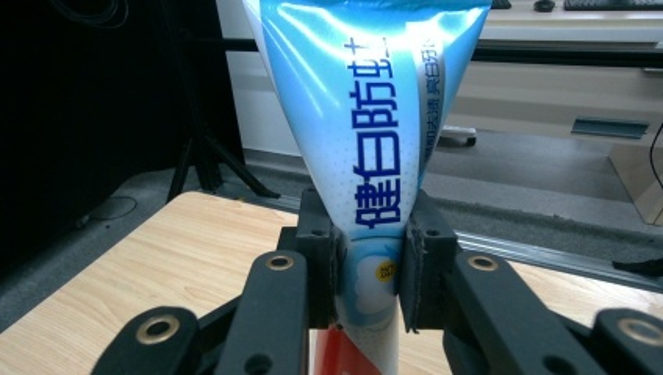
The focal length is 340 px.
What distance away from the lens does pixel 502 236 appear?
1.352m

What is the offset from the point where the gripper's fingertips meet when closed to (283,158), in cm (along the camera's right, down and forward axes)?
(-26.4, -16.1, 173.0)

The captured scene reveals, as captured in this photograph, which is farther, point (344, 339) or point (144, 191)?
point (144, 191)

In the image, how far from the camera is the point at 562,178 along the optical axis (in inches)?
65.03

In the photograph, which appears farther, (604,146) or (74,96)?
(604,146)

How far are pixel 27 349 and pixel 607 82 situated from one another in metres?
1.619

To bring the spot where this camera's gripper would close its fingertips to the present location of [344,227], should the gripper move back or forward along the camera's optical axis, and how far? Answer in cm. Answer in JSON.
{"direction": "back", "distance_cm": 3.0}

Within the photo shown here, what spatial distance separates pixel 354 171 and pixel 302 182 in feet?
5.529

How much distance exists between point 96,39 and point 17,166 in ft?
1.627

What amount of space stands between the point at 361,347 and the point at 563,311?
15.46 inches

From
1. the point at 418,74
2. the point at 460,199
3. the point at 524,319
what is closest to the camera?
the point at 524,319

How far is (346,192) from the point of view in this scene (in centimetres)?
8.0

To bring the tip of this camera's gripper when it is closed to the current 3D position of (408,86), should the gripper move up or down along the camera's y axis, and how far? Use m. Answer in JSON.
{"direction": "up", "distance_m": 0.029}

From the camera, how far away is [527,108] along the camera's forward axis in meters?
1.308

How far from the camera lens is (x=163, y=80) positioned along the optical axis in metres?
1.446

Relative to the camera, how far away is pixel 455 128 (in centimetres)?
193.5

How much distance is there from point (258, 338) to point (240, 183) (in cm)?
179.8

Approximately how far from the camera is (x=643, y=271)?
112.2cm

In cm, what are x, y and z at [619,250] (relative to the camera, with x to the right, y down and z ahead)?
(108.0, 23.8, 126.0)

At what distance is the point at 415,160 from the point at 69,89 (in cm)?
144.9

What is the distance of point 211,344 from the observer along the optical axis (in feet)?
0.209

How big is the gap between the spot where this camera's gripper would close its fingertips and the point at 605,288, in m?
0.444

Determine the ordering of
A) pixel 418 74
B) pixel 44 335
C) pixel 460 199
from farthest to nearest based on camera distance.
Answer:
1. pixel 460 199
2. pixel 44 335
3. pixel 418 74

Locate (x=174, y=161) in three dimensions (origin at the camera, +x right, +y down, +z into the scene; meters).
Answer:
(-0.750, -0.122, 1.625)

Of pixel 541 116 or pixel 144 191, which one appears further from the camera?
pixel 144 191

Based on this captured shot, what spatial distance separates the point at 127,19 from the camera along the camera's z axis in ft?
4.088

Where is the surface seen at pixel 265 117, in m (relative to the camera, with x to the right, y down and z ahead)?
(-0.336, -0.353, 1.733)
